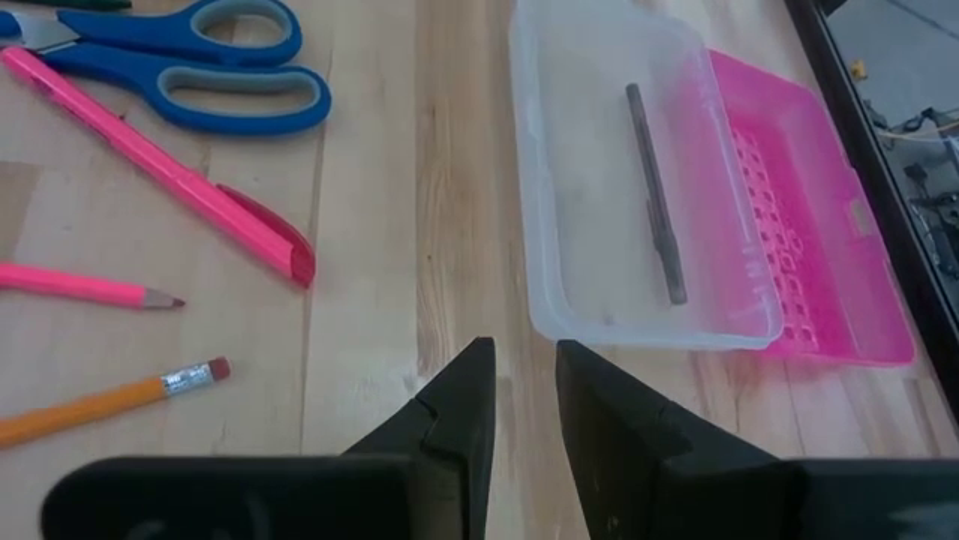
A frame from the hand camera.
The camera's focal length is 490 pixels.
After trading the spots of the black pen at x=664, y=239 and the thin pink pen at x=24, y=278, which way would the thin pink pen at x=24, y=278 have moved in the picture, left or right?
Right
After img = np.fliplr(img), which side of the thin pink pen at x=24, y=278 is the black pen at x=664, y=239 on, left or right?
Left
